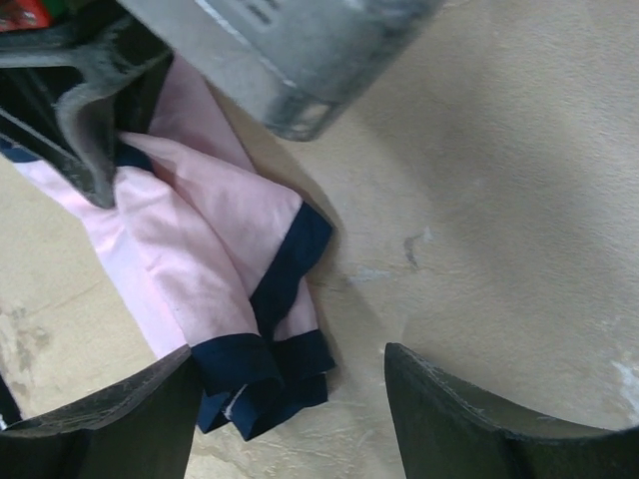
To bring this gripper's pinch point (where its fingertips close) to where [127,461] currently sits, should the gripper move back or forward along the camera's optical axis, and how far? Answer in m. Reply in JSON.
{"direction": "back", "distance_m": 0.069}

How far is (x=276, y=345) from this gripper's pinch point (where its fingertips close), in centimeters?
1.7

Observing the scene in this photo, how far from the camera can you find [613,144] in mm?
134

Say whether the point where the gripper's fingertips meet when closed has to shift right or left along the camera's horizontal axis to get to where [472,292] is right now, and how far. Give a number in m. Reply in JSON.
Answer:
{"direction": "right", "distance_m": 0.062}

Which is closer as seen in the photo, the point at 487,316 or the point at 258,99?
the point at 258,99

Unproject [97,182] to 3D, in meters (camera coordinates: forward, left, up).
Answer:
(0.150, 0.079, 0.020)

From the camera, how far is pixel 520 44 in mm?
141

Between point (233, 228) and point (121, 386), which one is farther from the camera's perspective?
point (233, 228)

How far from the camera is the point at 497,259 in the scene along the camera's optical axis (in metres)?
0.148

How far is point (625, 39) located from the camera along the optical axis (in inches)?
5.15

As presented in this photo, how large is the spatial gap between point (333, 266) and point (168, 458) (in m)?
0.091

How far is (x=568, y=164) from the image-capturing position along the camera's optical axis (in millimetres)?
139

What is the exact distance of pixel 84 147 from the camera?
0.402ft

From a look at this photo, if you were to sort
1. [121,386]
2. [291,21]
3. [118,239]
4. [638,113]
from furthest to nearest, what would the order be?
1. [118,239]
2. [638,113]
3. [121,386]
4. [291,21]

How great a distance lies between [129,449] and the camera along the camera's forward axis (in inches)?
3.04

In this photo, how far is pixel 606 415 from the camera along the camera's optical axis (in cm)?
14.0

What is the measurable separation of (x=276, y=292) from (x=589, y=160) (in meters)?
0.111

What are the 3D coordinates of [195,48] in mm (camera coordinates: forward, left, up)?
(61, 18, 27)

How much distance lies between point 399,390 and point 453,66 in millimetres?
107

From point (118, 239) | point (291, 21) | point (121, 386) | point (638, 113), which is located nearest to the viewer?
point (291, 21)

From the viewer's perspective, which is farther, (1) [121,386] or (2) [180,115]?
(2) [180,115]

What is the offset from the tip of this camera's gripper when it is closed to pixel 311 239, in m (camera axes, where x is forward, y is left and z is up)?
(0.018, -0.006, 0.038)

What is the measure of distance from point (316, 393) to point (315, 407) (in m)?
0.013

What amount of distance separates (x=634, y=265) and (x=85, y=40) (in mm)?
156

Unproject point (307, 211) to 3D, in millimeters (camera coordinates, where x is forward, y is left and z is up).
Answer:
(163, 5, 11)

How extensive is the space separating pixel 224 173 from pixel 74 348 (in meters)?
0.154

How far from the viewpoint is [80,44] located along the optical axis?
0.077 metres
